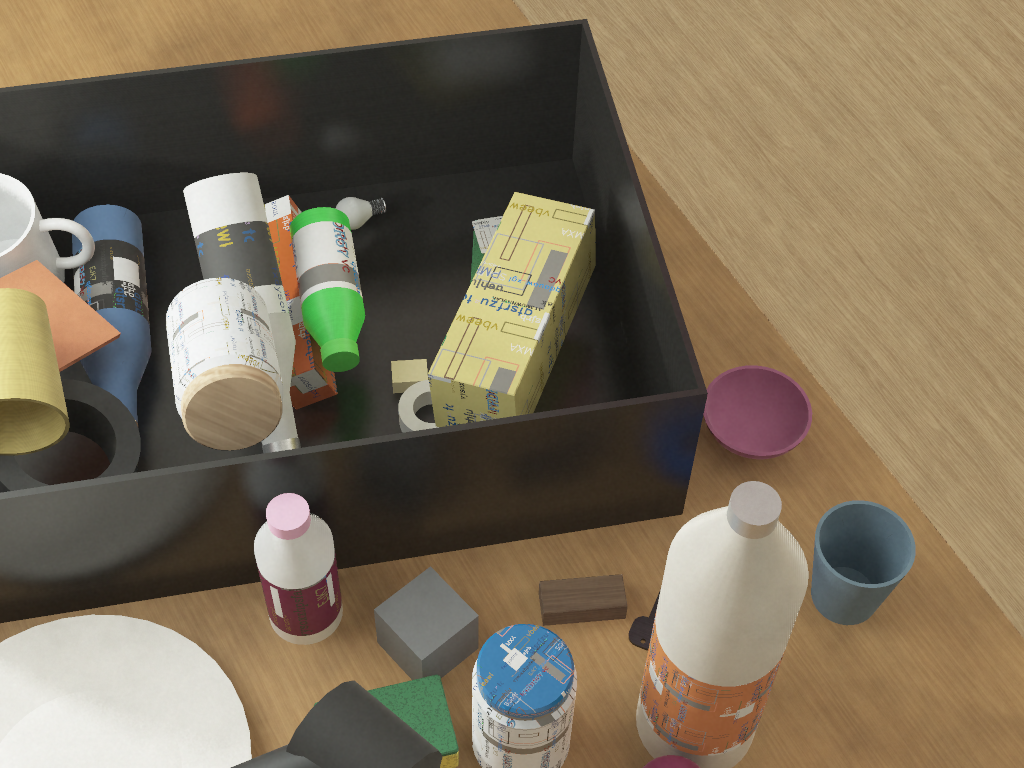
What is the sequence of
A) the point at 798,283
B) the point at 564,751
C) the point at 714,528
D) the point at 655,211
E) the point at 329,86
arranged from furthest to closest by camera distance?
the point at 798,283, the point at 655,211, the point at 329,86, the point at 564,751, the point at 714,528

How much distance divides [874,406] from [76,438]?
124.7 cm

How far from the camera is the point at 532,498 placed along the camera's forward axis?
121.7 centimetres

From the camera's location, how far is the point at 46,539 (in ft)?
3.718

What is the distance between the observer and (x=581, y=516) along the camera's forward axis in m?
1.254

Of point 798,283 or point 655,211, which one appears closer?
point 655,211

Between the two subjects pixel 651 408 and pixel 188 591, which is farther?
pixel 188 591

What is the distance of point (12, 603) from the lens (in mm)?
1195

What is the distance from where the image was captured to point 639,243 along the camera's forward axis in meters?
1.271

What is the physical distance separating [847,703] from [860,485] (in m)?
0.195

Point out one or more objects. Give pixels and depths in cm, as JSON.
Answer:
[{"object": "bottle", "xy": [720, 629], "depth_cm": 96.8}, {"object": "cup", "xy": [860, 557], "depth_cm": 124.0}]

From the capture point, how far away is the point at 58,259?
134.2 cm

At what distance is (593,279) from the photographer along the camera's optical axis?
1.419 meters

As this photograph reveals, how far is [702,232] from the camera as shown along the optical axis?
239.0 cm

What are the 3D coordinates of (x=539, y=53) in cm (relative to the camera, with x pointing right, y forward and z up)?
(2.4, 138.6, 28.7)

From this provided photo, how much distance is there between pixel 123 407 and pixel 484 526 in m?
0.292

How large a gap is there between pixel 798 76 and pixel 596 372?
4.524 feet

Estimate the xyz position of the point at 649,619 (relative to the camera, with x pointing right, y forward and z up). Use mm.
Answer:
(106, 1225, -181)
